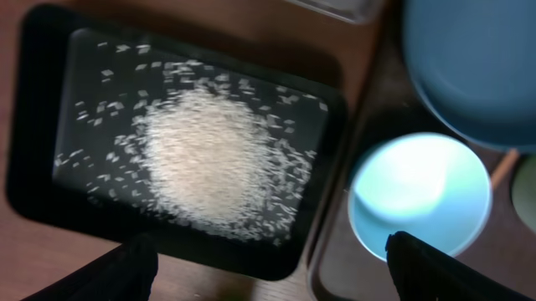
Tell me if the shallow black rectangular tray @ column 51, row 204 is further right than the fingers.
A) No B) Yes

A)

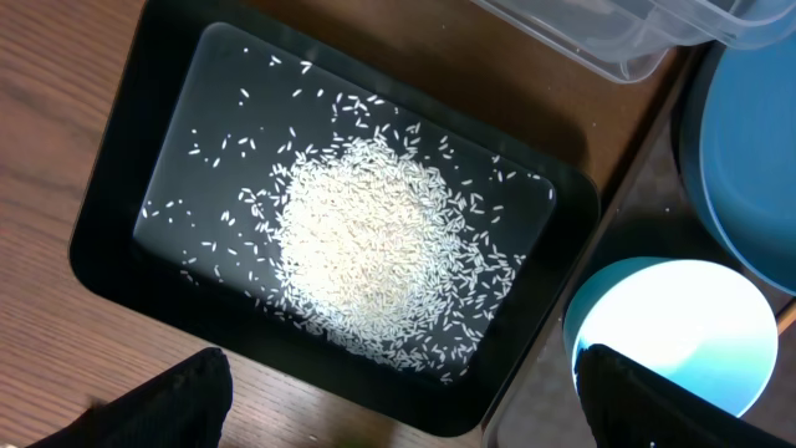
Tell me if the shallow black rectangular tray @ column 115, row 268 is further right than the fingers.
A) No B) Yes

A)

